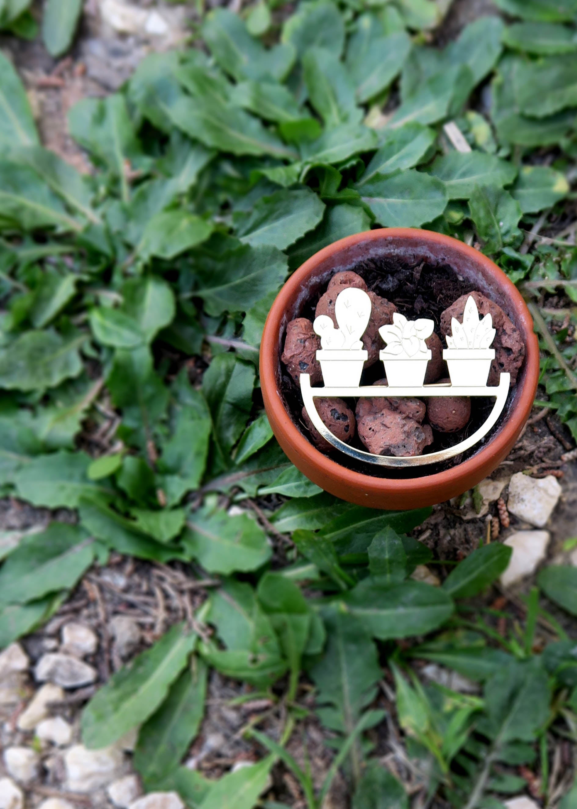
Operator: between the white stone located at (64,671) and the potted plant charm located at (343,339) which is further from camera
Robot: white stone
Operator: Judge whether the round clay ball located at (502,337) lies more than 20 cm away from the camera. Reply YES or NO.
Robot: YES
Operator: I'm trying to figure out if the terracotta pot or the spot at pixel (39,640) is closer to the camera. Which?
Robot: terracotta pot
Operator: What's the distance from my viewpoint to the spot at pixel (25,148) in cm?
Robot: 36.7
